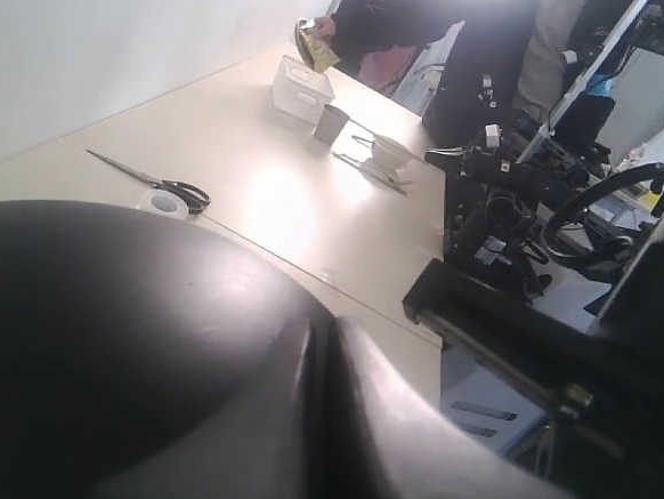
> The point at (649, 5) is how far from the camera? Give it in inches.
45.8 in
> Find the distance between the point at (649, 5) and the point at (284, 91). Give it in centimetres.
78.0 cm
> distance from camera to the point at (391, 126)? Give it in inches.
61.2 in
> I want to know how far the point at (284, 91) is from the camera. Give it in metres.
1.210 m
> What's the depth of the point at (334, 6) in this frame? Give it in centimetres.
192.2 cm
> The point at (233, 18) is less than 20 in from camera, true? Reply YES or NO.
NO
